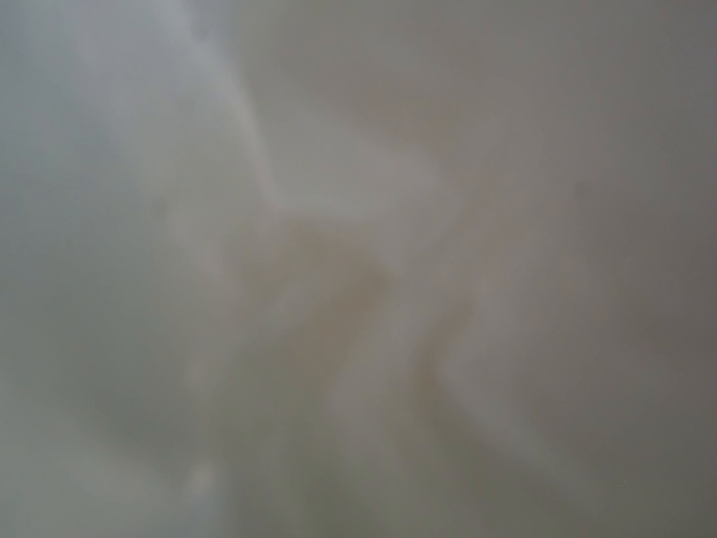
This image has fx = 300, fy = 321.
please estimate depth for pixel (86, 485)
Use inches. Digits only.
4.8

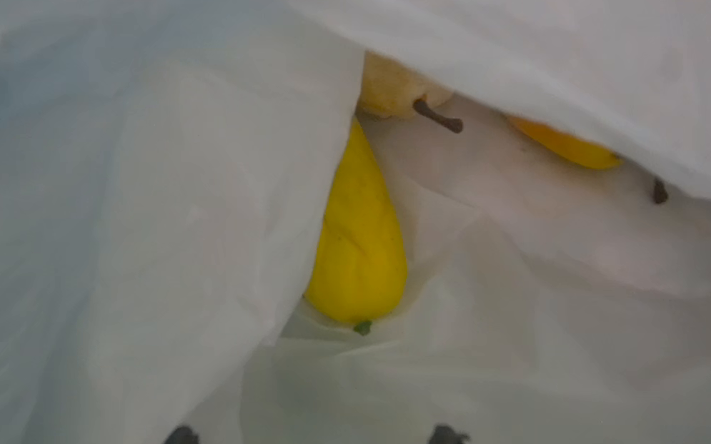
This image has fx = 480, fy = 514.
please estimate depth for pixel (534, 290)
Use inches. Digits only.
8.1

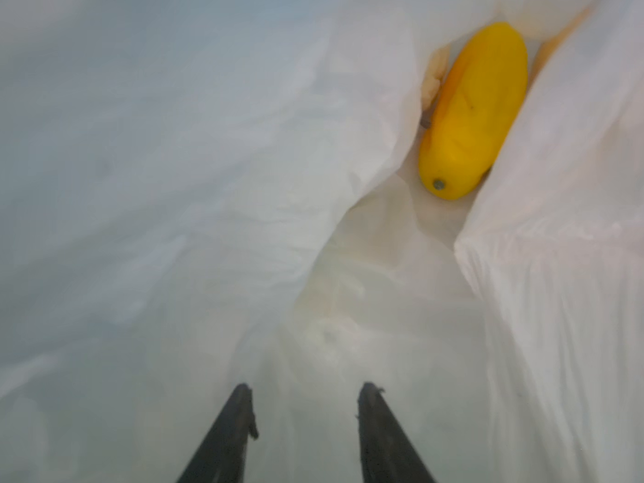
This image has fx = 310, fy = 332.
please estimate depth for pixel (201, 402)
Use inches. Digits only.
6.5

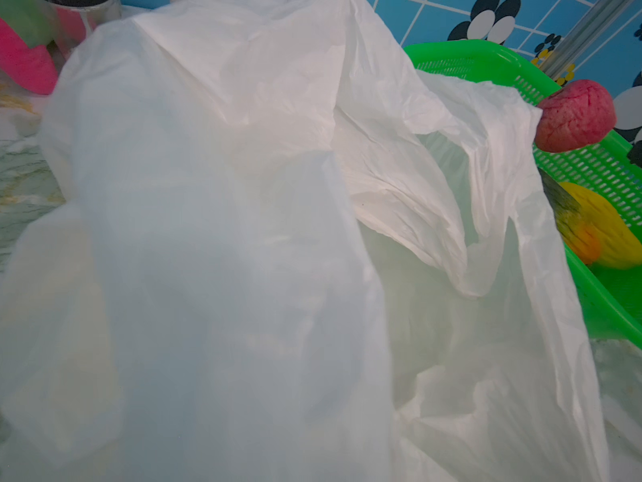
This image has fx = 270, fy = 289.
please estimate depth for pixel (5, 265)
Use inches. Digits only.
7.6

